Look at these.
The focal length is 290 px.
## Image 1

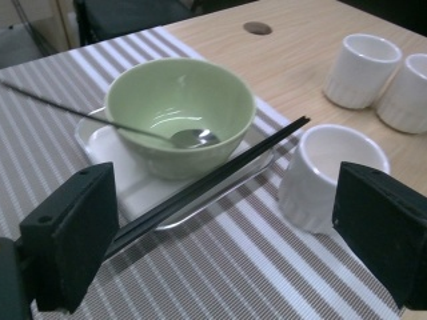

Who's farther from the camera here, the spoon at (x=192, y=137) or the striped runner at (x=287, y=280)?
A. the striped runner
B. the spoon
B.
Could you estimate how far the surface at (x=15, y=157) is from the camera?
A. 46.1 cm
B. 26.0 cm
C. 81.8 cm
B.
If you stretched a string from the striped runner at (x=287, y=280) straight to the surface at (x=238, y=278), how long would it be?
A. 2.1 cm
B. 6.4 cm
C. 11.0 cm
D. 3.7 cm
D.
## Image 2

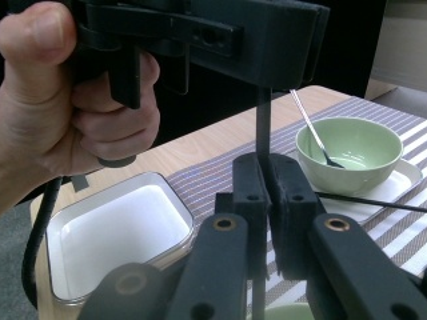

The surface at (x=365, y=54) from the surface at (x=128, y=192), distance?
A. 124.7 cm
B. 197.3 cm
A.
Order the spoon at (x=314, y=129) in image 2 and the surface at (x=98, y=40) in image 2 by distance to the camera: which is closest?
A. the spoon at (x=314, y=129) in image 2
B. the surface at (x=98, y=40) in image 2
B.
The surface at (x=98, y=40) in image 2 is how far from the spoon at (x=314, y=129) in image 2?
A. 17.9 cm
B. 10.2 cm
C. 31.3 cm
C.
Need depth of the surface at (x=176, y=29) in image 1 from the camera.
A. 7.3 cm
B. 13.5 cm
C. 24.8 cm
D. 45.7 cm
D.
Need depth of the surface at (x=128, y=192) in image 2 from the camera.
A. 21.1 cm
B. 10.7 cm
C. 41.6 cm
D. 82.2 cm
C.
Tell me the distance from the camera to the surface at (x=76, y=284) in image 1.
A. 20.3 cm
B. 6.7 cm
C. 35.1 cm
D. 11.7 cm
B.
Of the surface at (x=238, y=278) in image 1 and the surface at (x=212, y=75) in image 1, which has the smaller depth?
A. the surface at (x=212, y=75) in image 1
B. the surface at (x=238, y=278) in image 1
B.
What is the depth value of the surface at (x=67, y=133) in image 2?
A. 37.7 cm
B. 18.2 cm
B.
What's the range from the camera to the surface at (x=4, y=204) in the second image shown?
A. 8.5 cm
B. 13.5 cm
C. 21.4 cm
C.
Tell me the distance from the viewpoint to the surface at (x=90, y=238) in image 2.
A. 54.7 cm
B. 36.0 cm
B.
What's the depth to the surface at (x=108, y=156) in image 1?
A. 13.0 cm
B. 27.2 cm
B.
